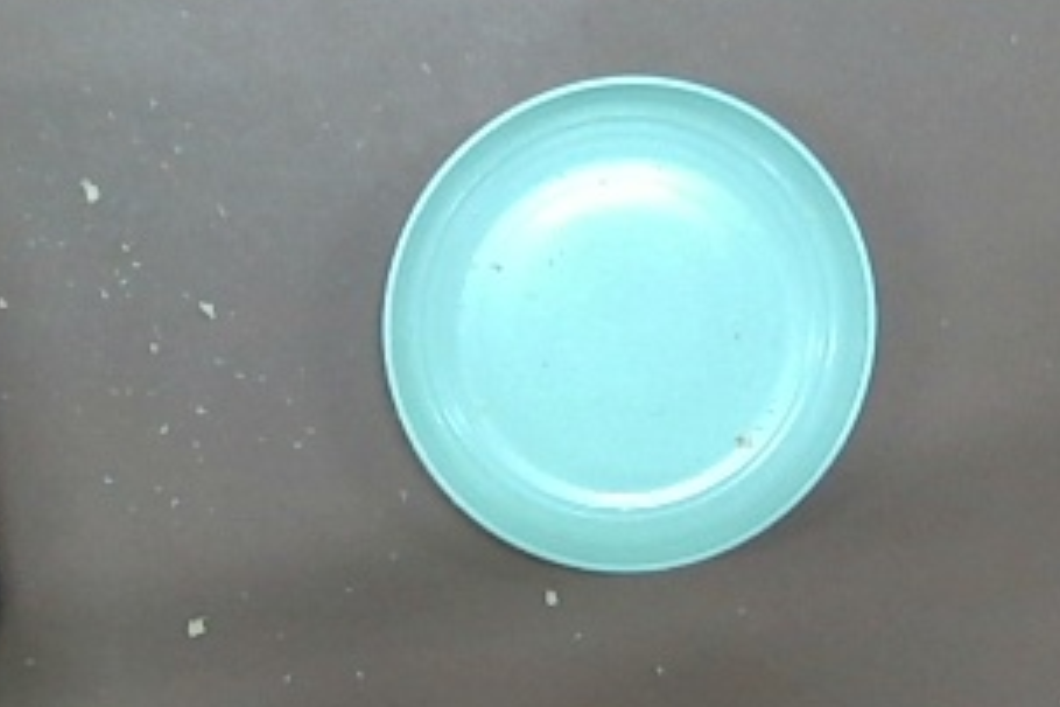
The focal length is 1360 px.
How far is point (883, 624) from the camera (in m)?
0.59
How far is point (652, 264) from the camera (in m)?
0.56
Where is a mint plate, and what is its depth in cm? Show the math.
Position in the image: (631, 323)
Opposite edges: (379, 325), (876, 325)
Apparent size = 876 − 379 = 497 px
True size ≈ 20.3 cm
Depth = focal length × true size / apparent size = 1360 × 20.3 / 497 = 55.5 cm
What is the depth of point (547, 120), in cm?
53.7
